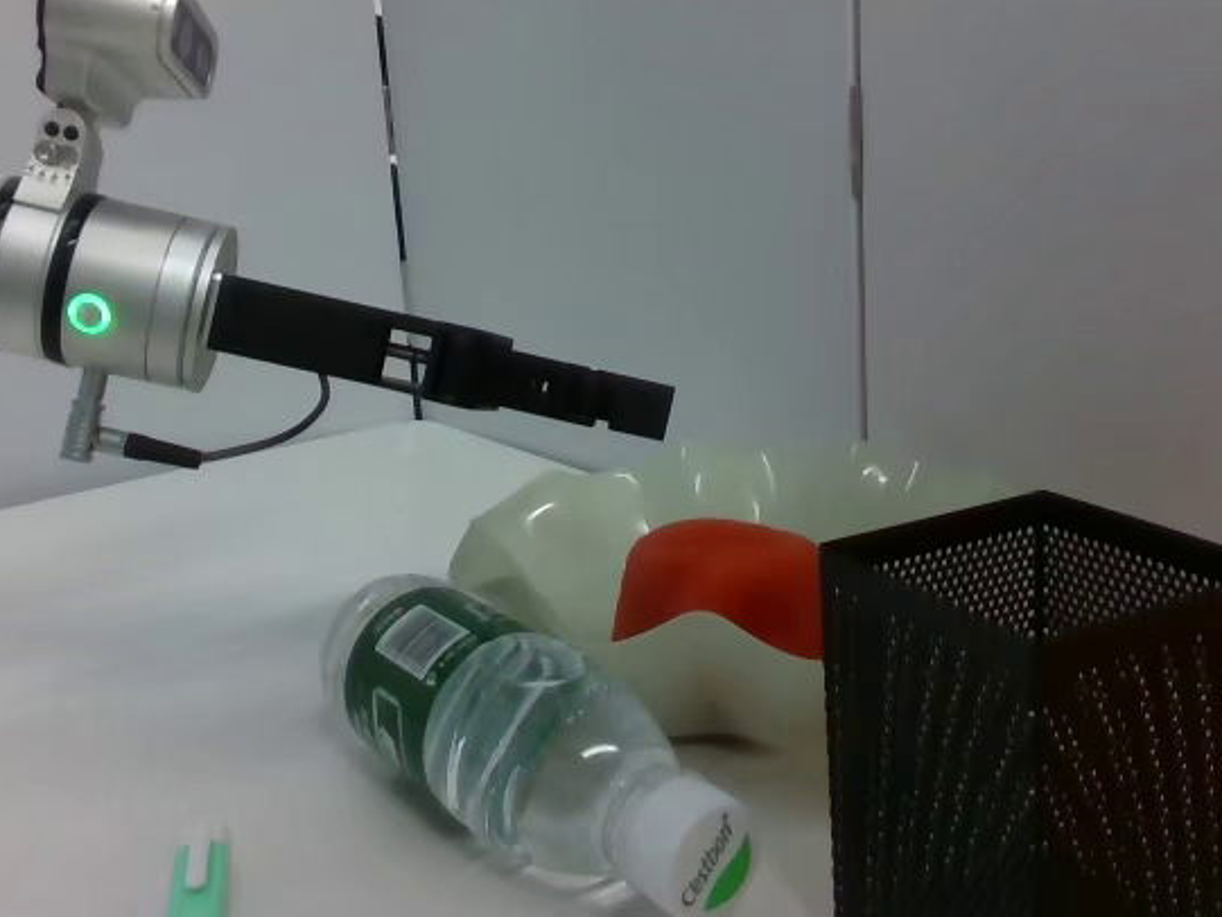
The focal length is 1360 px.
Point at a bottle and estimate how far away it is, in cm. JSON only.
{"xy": [500, 726], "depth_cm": 39.3}
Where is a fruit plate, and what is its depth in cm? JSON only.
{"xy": [534, 534], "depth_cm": 57.2}
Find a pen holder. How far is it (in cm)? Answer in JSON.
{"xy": [1040, 714], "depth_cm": 27.8}
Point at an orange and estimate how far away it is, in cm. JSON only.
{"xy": [726, 590], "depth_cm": 44.8}
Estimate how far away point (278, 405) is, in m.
0.90
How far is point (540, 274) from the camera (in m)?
0.80
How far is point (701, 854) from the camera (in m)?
0.34
